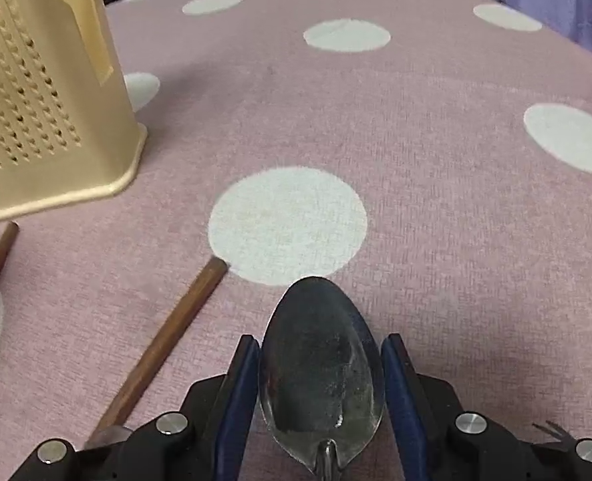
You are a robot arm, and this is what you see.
### distance camera the spot at [346, 68]
Give it in centimeters. Roughly is fine. Just the number.
26

### What's the camera's distance to the spot at [394, 379]? Give it in centimeters. Roughly is fine. Just the number.
10

### Estimate the true distance between the spot at [368, 162] and the spot at [394, 379]. Give it in centimeters. Roughly is fine. Just the number.
13

### Please tell me whether the spot at [532, 15] or the spot at [296, 272] is farther from the camera.
spot at [532, 15]

